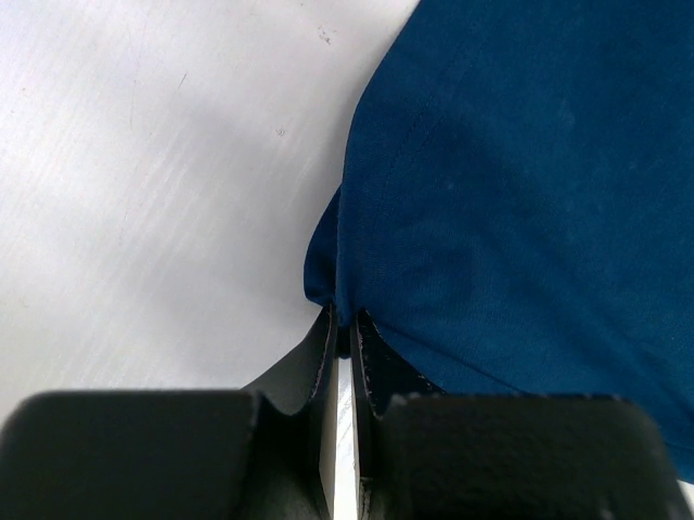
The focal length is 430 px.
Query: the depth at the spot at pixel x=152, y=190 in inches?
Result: around 5.5 in
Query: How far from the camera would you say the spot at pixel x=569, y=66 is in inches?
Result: around 5.6 in
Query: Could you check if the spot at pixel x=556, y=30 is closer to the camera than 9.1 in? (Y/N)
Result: Y
